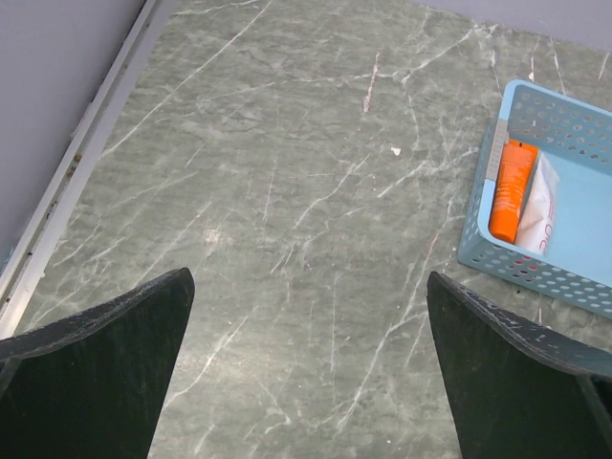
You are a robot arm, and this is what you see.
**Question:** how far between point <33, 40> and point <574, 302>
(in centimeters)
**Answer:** About 61.8 centimeters

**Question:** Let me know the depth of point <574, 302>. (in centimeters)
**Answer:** About 42.7 centimeters

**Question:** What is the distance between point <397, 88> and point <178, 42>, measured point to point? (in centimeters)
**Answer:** About 28.7 centimeters

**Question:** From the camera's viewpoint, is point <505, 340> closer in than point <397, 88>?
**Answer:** Yes

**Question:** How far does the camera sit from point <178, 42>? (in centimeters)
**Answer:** About 53.3 centimeters

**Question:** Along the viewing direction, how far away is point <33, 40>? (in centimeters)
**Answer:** About 41.9 centimeters

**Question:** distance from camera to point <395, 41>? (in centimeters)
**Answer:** About 56.8 centimeters

